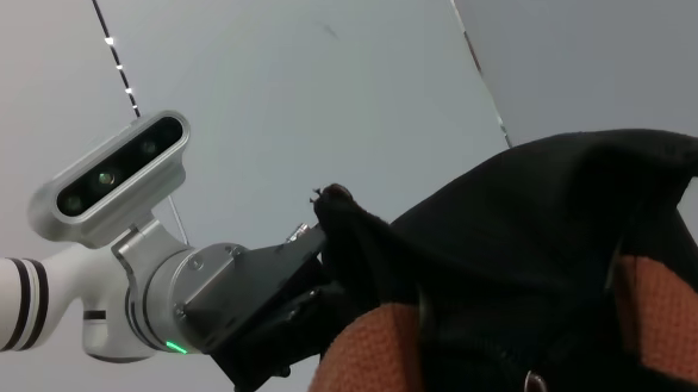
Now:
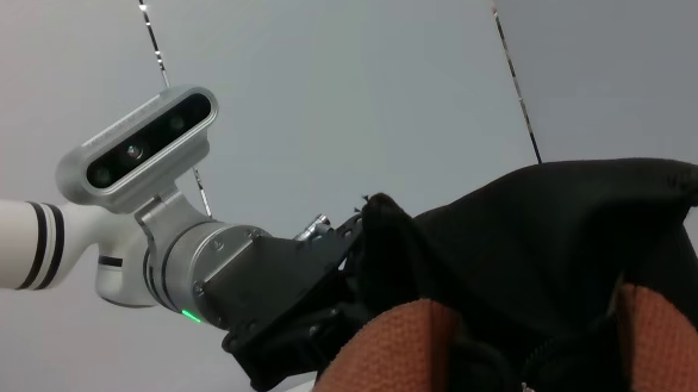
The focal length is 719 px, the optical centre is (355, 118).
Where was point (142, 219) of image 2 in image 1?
[119, 252]
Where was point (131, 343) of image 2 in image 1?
out of view
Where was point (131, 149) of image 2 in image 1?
[102, 176]
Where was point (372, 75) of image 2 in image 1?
[355, 120]
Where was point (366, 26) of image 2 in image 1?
[345, 72]
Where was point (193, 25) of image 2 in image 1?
[172, 83]
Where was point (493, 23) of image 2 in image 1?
[471, 60]
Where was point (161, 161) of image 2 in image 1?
[135, 187]
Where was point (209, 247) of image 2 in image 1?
[188, 267]
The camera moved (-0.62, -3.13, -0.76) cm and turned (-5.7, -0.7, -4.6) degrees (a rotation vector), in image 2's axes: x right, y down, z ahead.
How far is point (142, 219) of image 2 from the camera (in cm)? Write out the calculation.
In image 1: (119, 252)
Lens distortion: small
Without the rotation = (119, 252) rotated by (5.7, 0.7, 4.6) degrees = (125, 160)
Parallax in y = 160 - 219 = -59 px
Pixels from centre = 160 - 118 = 42 px
Depth = (focal length * move down - pixels from centre * move ahead) / parallax = (719 * (-3.13) - 42 * (-0.76)) / (-59) = (-2250.47 - (-31.92)) / (-59) = -2218.55 / (-59) = 37.6 cm
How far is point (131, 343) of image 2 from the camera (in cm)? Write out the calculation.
In image 1: out of view, so can't triangulate
Depth ≈ 81.6 cm
